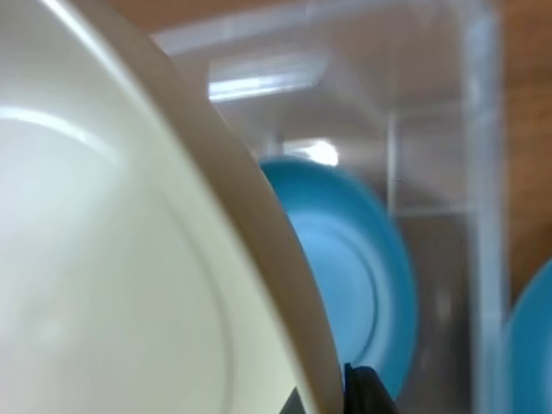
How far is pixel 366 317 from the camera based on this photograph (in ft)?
1.042

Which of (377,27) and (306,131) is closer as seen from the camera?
(377,27)

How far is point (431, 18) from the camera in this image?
0.740 ft

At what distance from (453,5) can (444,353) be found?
0.703 ft

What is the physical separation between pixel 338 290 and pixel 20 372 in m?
0.216

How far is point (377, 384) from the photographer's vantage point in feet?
0.259

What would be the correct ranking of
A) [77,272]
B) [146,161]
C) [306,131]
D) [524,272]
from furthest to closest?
[306,131]
[524,272]
[77,272]
[146,161]

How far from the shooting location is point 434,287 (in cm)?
31.8

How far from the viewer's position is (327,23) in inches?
9.74

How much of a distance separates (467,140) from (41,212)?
272 mm

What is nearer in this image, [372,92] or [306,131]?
[372,92]

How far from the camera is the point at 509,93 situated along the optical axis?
1.022 ft

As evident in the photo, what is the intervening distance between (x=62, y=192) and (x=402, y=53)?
0.644ft

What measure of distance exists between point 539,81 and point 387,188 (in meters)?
0.125

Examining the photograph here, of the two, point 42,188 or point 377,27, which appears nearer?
point 42,188

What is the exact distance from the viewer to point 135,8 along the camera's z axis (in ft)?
1.684

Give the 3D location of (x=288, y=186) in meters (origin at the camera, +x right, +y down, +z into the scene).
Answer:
(0.010, -0.014, 0.332)

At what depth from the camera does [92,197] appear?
0.123 meters

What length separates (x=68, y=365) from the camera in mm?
142

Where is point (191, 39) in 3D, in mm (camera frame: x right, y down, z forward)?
(-47, -96, 289)

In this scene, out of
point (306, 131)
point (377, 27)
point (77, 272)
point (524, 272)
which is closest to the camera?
point (77, 272)

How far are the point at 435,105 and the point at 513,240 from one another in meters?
0.110

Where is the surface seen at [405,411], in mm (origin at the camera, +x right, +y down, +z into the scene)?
(87, 137, 315)
